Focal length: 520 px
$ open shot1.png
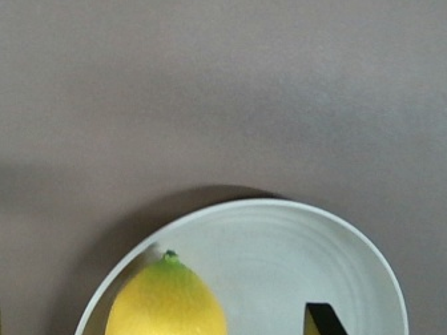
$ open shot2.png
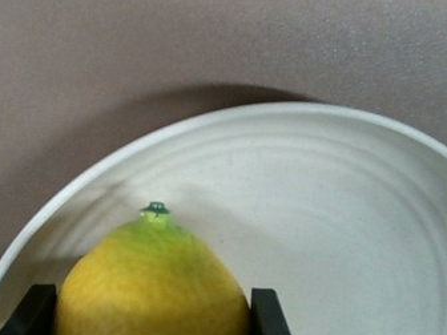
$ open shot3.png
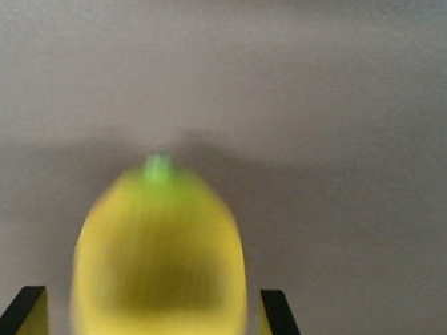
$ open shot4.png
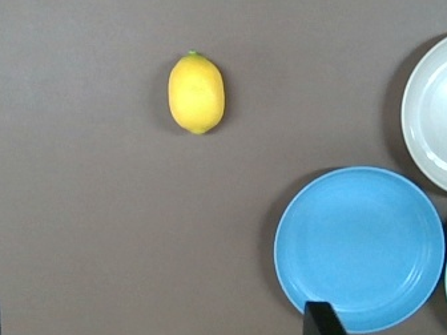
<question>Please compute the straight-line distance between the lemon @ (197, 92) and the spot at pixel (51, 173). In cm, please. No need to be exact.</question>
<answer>21</answer>
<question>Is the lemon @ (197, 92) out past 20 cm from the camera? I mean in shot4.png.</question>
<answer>Yes</answer>
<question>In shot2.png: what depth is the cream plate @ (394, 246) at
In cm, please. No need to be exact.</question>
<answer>19</answer>
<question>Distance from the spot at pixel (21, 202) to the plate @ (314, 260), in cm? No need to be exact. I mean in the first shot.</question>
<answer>17</answer>
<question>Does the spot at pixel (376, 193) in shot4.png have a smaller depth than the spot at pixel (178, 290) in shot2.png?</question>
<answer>No</answer>
